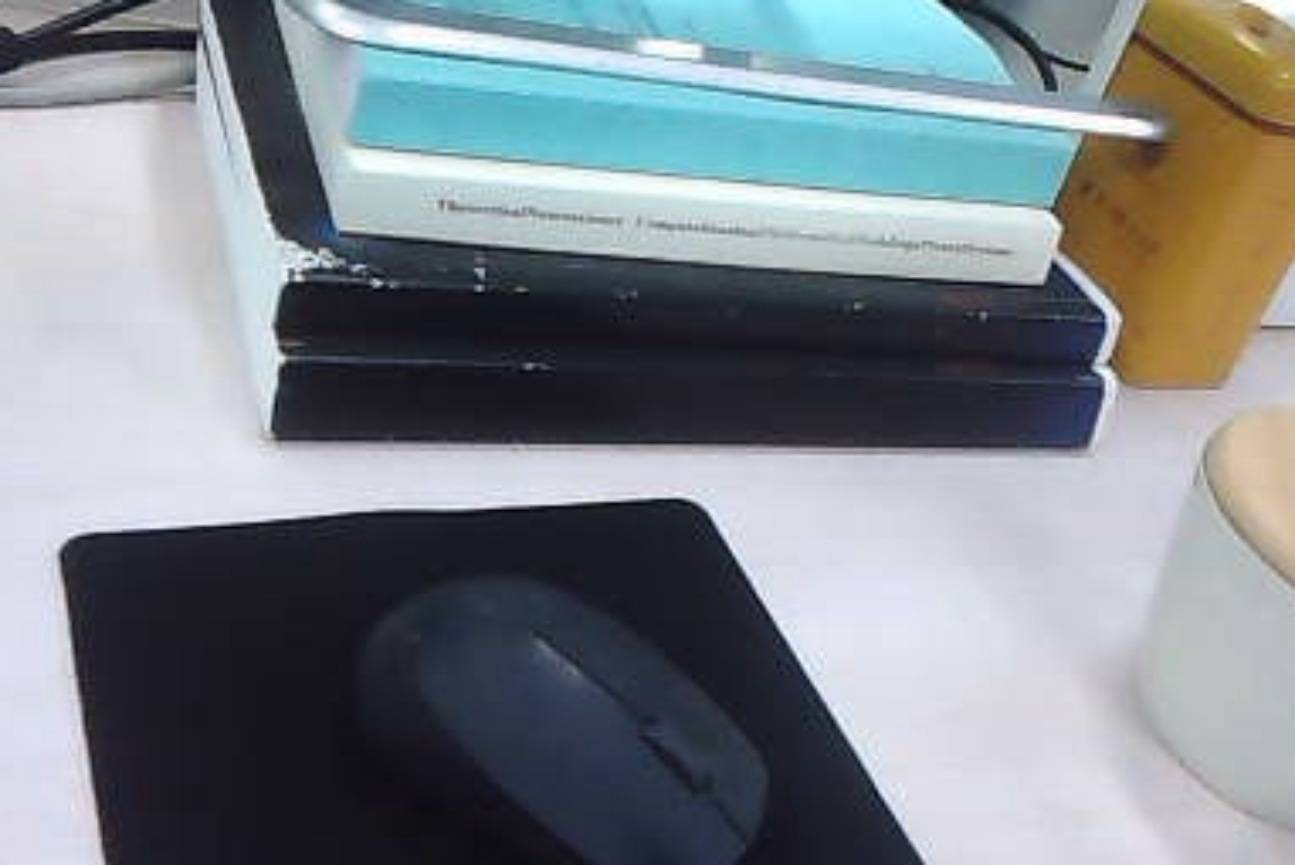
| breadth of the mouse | 5.5 cm. |
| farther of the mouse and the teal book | The teal book. |
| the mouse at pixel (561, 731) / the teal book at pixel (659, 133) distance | 20.9 cm. |
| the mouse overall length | 9.4 cm. |
